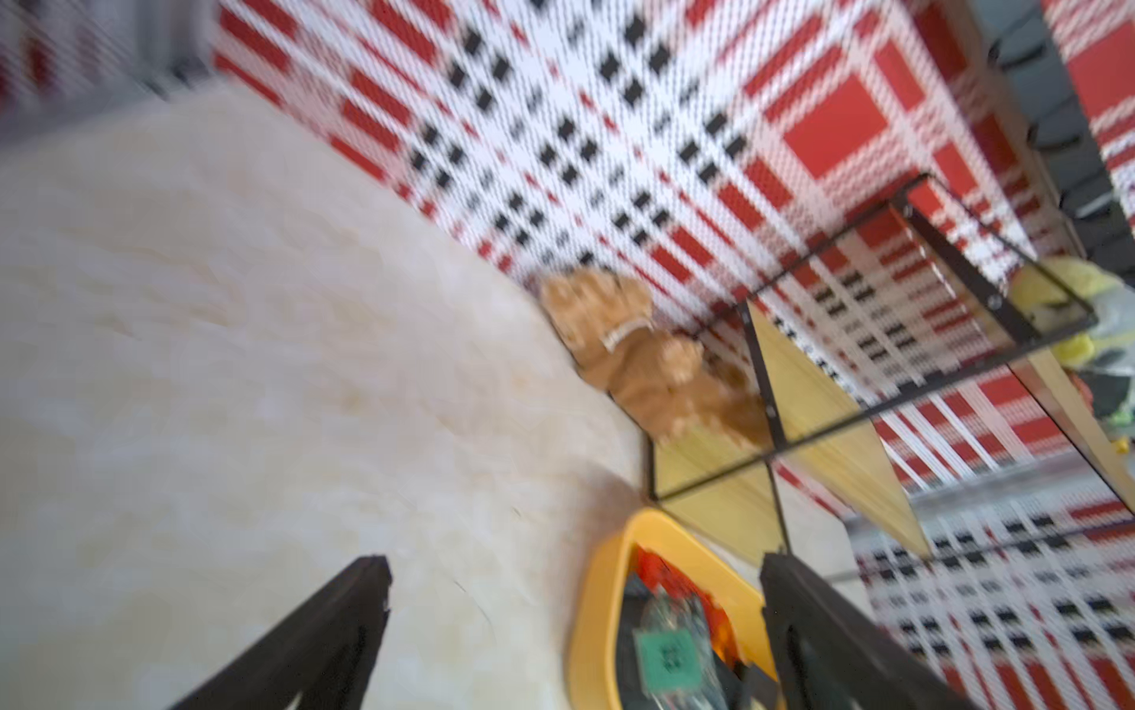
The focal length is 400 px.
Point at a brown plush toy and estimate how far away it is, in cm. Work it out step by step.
Pixel: (640, 363)
Endpoints: (553, 276), (718, 427)
Size in the image = sqrt((718 - 553)**2 + (427 - 276)**2) = 224 px
Actual size ~ 24.9 cm
Distance from the camera = focal length * actual size / size in the image = 400 * 24.9 / 224 = 44.5 cm
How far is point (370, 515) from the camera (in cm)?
27.8
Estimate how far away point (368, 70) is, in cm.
38.9
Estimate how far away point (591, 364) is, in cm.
46.1
